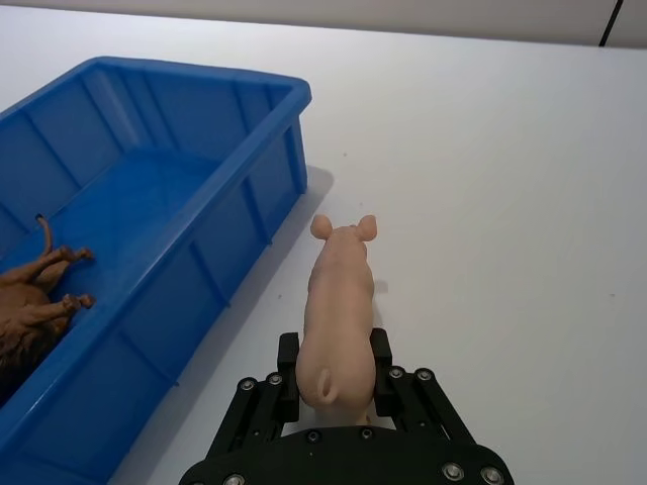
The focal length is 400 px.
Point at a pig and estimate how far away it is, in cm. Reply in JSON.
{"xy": [336, 363], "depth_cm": 14.6}
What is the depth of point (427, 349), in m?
0.193
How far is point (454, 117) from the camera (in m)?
0.315
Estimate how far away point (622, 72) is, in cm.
33.1
